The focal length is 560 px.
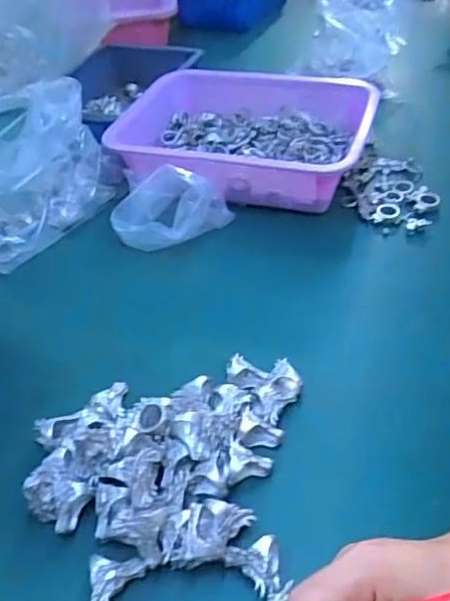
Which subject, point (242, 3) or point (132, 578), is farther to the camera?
point (242, 3)

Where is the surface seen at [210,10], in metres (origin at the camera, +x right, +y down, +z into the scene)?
(-0.025, -0.501, 0.966)

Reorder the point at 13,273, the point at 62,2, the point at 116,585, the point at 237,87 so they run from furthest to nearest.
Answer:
the point at 62,2 > the point at 237,87 > the point at 13,273 > the point at 116,585

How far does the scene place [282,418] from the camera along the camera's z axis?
458mm

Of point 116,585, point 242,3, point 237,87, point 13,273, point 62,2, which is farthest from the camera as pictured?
point 242,3

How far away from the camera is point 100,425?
0.449 m

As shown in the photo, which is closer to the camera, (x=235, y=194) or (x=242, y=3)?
(x=235, y=194)

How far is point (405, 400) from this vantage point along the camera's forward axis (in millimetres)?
472

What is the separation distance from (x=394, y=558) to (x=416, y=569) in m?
0.011

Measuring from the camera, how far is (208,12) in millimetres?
971

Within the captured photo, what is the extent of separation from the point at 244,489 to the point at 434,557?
16.7cm

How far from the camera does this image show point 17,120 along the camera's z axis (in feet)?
2.379

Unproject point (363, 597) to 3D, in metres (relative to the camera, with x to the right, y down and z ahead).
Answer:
(0.066, 0.141, 0.263)

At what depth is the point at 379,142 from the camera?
0.709 m

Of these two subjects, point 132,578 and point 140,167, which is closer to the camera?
point 132,578

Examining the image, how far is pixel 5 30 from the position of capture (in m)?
0.952

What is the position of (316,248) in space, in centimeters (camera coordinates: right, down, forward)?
(10.3, -5.8, 61.8)

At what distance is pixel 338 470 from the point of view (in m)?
0.435

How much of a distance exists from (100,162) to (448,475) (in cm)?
54.5

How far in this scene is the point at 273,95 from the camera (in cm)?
71.4

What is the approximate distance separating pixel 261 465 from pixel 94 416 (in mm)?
141

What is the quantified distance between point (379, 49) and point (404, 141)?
5.45 inches

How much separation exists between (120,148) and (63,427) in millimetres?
339
